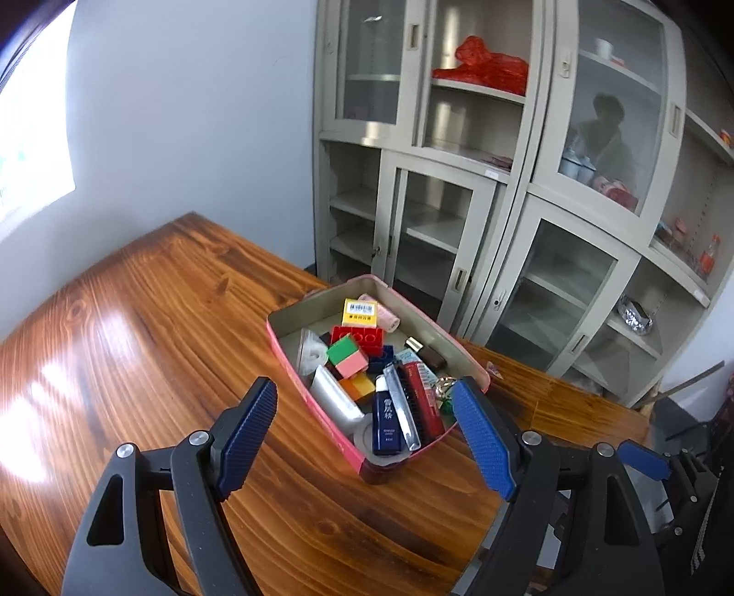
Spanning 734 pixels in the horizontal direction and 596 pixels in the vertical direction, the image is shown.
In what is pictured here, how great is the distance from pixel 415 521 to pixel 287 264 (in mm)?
480

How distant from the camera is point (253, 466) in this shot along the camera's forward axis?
0.839 ft

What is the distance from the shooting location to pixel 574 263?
87.0cm

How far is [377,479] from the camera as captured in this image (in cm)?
24.4

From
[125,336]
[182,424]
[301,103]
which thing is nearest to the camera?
[182,424]

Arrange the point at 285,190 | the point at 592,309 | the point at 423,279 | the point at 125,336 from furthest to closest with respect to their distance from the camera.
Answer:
the point at 423,279 > the point at 285,190 > the point at 592,309 > the point at 125,336

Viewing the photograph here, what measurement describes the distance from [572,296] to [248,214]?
4.114ft

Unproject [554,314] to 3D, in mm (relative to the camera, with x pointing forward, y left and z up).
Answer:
(1028, -837, -33)

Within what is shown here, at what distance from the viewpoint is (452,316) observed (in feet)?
3.714

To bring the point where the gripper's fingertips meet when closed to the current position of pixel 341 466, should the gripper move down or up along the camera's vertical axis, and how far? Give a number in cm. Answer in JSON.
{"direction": "down", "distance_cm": 13.7}

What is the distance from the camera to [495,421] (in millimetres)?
82

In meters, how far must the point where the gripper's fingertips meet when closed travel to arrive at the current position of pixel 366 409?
0.193

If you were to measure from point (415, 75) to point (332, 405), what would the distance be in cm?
96.0

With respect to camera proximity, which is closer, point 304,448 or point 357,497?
point 357,497

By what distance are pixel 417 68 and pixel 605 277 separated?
3.007 feet

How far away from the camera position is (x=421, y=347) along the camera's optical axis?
0.379 meters

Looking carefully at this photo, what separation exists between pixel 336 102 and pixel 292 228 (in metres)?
0.604

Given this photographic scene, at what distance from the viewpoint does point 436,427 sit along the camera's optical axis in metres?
0.277

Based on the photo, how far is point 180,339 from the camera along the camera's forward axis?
372 mm

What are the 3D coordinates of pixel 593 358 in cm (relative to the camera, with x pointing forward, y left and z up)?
(91.5, -101.1, -22.7)

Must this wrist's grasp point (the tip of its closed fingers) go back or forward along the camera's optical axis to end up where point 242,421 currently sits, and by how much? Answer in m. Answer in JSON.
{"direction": "back", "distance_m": 0.050}

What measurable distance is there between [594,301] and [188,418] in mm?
1082

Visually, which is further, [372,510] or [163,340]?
[163,340]

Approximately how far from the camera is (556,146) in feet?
1.843

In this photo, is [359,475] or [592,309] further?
[592,309]

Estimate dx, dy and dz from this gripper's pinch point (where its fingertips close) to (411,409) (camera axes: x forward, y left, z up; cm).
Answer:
(14.2, -5.0, -7.0)

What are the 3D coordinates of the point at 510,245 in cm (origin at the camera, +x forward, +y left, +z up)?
(82.0, -48.2, 20.2)
